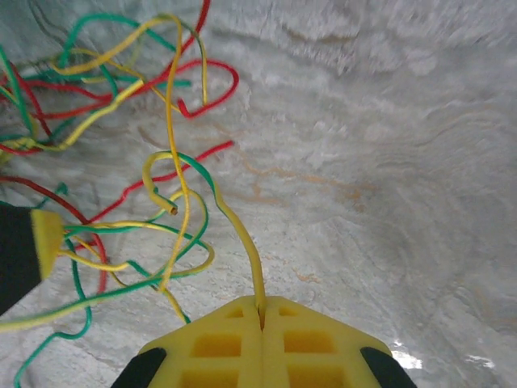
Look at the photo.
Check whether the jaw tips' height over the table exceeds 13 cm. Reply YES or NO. NO
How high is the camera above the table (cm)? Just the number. 16.4
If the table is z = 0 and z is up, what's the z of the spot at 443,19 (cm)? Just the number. 0.0
